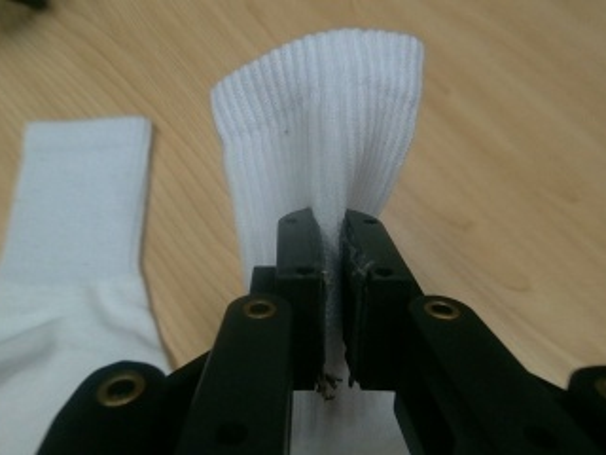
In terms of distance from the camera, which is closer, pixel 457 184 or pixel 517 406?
pixel 517 406

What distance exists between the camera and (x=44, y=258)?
20.5 centimetres

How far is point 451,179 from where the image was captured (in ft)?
0.81

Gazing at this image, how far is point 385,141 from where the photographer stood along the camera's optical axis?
128 millimetres

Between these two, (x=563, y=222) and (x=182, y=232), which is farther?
(x=563, y=222)

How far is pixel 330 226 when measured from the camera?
10.7 centimetres

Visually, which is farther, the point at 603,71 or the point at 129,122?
the point at 603,71

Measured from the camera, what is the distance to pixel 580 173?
10.05 inches

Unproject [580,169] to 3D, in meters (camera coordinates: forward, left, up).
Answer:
(0.257, -0.169, 0.035)

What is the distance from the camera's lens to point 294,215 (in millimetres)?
110

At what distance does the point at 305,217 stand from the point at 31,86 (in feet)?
0.79

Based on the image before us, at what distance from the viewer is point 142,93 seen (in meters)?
0.26

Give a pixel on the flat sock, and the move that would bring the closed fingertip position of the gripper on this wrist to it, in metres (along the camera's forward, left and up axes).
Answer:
(63, 264), offset (0.092, 0.127, -0.012)

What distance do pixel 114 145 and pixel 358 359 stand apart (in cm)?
20.9

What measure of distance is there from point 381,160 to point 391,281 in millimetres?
62

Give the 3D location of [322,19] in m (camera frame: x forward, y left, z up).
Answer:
(0.294, -0.014, 0.149)

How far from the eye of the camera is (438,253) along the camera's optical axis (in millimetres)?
226

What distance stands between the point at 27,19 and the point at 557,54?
0.37 m
